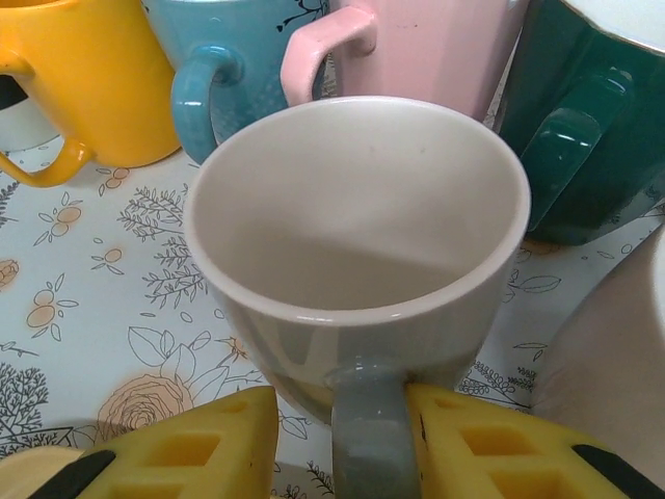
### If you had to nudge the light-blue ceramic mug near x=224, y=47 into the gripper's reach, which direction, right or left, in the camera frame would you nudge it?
right

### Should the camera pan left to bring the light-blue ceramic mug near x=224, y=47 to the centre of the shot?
yes

